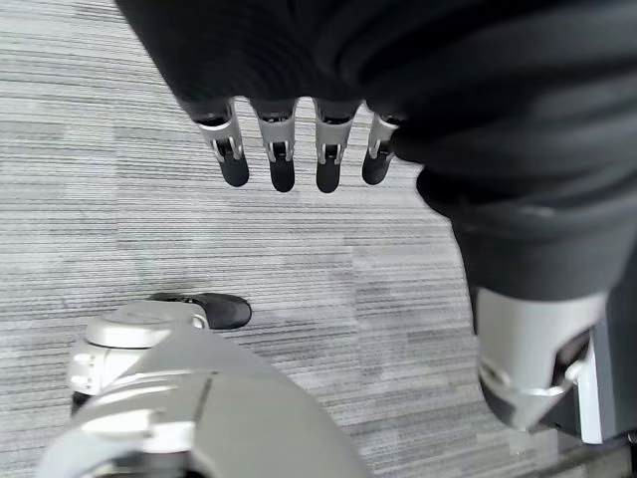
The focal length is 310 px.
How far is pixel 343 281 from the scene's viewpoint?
68.7 centimetres

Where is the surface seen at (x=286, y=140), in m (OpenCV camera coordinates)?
(-0.020, -0.061, 0.163)

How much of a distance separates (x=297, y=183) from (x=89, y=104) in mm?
414

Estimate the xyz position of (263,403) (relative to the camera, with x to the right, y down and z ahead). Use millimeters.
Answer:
(-31, 75, 159)

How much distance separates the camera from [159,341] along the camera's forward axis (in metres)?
0.25

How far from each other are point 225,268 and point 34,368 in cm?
35.8

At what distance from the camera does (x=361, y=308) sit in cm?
69.4

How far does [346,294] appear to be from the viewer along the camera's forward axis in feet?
2.25

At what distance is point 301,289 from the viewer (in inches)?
26.04

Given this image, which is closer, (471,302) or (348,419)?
(471,302)

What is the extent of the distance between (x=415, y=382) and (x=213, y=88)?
75.4 centimetres

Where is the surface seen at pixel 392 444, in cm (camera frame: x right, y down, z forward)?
(15.3, 41.7, 69.1)

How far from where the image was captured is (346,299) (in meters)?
0.69

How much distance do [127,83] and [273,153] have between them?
621 mm

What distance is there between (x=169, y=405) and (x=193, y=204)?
1.745ft

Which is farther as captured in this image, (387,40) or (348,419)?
(348,419)

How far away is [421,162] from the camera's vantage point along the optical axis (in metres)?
0.08

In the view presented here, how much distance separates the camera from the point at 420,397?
71.7 centimetres

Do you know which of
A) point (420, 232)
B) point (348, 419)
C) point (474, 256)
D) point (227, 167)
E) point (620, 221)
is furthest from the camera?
point (420, 232)

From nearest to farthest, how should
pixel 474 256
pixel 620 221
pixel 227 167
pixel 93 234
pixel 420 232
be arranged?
1. pixel 620 221
2. pixel 474 256
3. pixel 227 167
4. pixel 93 234
5. pixel 420 232

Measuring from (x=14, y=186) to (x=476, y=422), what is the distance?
3.525ft

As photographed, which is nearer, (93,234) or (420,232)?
(93,234)

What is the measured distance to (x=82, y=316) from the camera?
55.7 centimetres
